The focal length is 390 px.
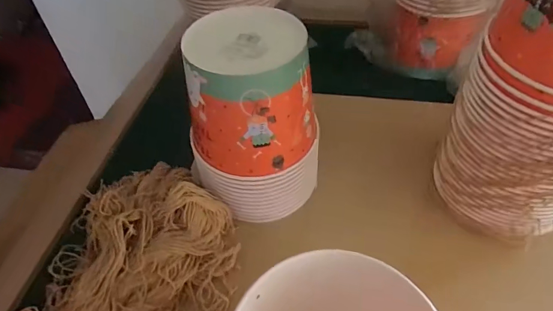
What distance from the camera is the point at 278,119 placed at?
0.405 m

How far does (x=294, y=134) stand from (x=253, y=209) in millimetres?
120

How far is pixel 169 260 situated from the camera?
44.1 centimetres

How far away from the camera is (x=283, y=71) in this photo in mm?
377

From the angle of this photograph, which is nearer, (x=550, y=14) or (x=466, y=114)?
(x=550, y=14)

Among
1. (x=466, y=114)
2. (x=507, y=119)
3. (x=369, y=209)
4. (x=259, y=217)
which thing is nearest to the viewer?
(x=507, y=119)

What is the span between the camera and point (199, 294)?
1.452 ft

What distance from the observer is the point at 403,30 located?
67.0 cm

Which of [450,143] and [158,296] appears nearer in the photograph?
[158,296]

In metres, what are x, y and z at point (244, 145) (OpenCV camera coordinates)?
(-0.035, -0.011, 0.417)

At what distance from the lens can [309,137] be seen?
460mm

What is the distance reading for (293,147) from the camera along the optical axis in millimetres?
446

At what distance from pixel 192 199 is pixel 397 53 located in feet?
1.501

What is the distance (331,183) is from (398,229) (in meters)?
0.128

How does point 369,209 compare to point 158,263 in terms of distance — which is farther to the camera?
point 369,209

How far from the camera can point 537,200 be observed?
0.429 m

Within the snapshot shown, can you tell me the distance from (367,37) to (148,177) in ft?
1.530

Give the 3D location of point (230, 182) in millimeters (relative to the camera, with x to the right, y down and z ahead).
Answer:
(-55, 32, 467)

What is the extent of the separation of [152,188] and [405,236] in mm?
393

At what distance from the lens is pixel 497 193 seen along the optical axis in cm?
44.5

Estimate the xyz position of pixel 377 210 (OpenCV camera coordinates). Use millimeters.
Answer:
(163, 89, 642)

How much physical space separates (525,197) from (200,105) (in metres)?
0.359

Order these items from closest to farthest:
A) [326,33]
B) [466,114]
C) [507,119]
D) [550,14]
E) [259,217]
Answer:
[550,14], [507,119], [466,114], [259,217], [326,33]
